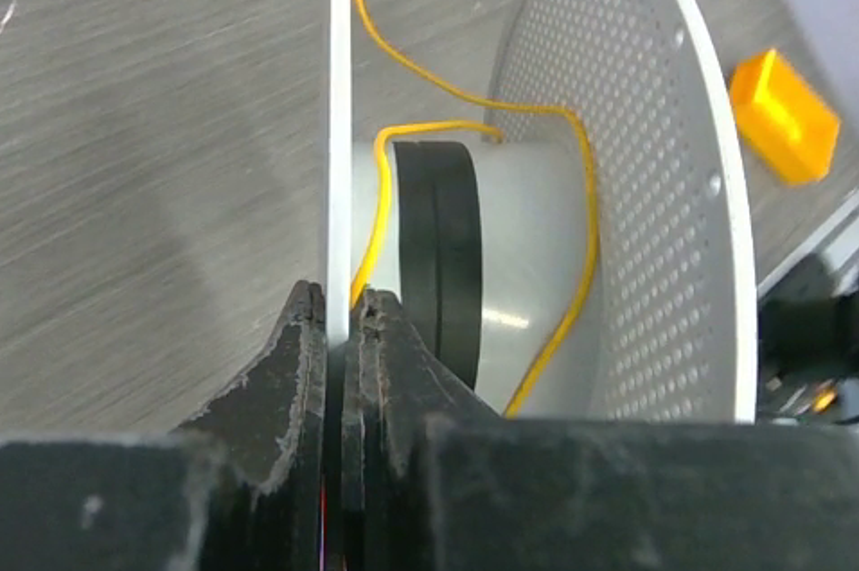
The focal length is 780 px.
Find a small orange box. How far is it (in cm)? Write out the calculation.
Pixel: (789, 124)
Opposite edges: (737, 69), (829, 169)
Apparent size = sqrt((829 - 737)^2 + (169 - 69)^2) = 136 px
True size ≈ 11.6 cm
Distance from the camera = focal length * true size / apparent size = 780 * 11.6 / 136 = 66.5 cm
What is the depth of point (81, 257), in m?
0.384
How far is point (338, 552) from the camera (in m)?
0.109
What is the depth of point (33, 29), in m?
0.400
